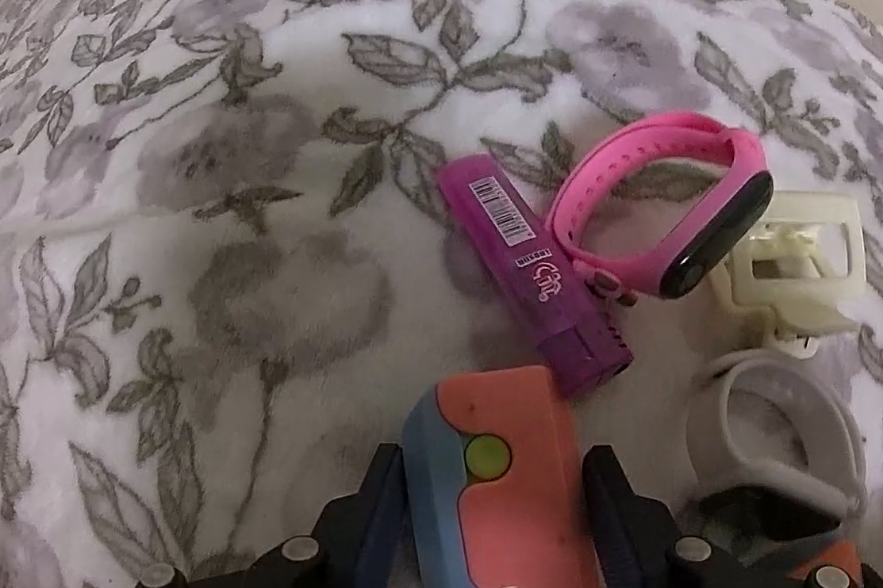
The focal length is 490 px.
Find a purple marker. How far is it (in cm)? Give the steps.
Location: (552, 302)
Edges: (500, 288), (562, 251)
Apparent span = √((562 - 500)² + (288 - 251)²) = 72 px
Real span ≈ 1.9 cm
Depth = focal length × real span / apparent span = 490 × 1.9 / 72 = 12.9 cm
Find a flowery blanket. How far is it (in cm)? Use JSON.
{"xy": [168, 266], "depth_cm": 13.9}
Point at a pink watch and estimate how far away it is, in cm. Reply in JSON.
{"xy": [666, 270], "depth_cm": 11.2}
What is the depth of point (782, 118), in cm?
17.1
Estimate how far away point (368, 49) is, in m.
0.170
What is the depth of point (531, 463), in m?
0.107
